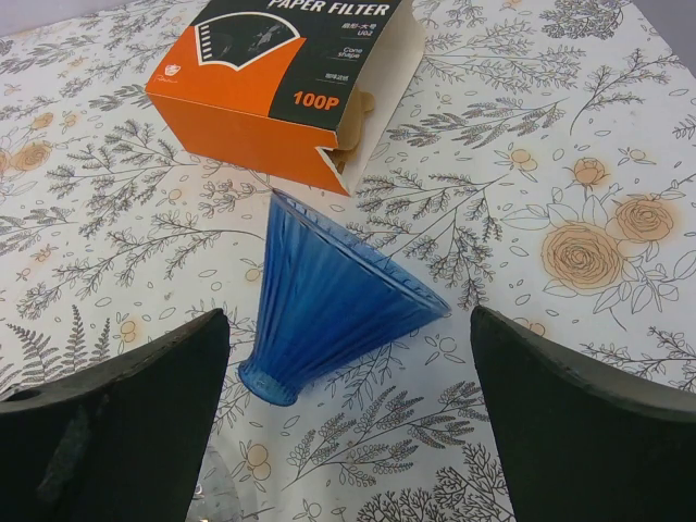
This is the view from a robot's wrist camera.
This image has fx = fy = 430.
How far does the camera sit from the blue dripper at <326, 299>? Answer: 16.7 cm, roughly.
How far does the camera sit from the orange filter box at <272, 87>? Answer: 22.9 cm, roughly.
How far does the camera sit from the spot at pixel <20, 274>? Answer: 27.6 cm, roughly.
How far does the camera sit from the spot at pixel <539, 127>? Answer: 26.3 cm, roughly.
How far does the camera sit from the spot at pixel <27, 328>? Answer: 25.6 cm, roughly.
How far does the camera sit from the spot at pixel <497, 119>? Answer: 27.1 cm, roughly.
